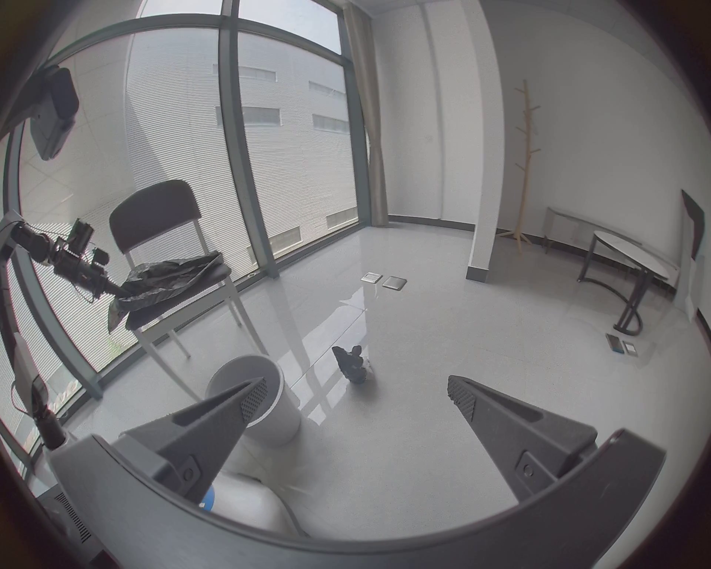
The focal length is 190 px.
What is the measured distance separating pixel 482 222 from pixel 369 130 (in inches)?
68.27

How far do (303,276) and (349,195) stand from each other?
1.32 m

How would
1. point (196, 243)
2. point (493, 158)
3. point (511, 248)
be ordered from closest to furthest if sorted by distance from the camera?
point (493, 158) < point (196, 243) < point (511, 248)

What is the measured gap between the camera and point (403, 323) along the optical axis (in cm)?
89.8

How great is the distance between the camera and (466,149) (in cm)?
163.5

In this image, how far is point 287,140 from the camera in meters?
1.32

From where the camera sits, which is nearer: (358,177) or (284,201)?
(284,201)

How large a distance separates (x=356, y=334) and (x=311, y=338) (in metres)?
0.21

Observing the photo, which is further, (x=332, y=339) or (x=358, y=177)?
(x=358, y=177)

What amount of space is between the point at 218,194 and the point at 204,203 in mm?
116

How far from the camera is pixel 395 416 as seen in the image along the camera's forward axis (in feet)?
1.75

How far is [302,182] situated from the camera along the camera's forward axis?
1.58m

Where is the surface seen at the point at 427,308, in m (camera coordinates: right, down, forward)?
(0.381, 0.126, 0.975)

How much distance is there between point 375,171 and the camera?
2043 millimetres

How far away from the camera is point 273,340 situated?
2.865 ft

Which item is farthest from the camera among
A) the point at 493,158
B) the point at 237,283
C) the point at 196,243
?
the point at 237,283

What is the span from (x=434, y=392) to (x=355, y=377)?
11.29 inches

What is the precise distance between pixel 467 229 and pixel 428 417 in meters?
2.19

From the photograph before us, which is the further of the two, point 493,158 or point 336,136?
point 336,136

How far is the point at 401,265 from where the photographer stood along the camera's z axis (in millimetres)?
1416

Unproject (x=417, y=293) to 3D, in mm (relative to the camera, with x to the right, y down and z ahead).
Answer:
(364, 55, 1096)

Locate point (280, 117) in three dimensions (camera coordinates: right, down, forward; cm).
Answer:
(-60.8, -135.3, 118.9)

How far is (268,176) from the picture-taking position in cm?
129.7
